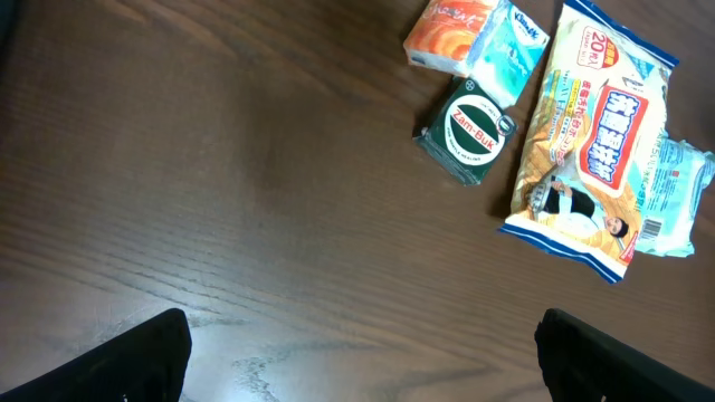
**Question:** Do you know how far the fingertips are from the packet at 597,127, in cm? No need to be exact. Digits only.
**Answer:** 30

